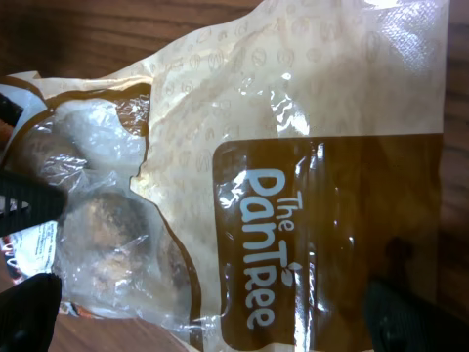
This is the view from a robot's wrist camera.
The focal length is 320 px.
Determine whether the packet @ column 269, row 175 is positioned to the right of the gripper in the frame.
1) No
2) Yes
2
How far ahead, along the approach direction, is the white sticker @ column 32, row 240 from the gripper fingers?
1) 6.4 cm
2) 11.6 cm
1
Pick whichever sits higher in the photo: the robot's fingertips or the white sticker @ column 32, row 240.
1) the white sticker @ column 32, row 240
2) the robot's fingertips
1
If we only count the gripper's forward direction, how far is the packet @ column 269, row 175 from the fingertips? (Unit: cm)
1.8 cm
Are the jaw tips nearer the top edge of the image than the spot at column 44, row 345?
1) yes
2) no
1
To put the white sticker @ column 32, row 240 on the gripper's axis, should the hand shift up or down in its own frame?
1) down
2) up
1
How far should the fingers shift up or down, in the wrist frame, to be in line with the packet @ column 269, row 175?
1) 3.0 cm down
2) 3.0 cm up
2
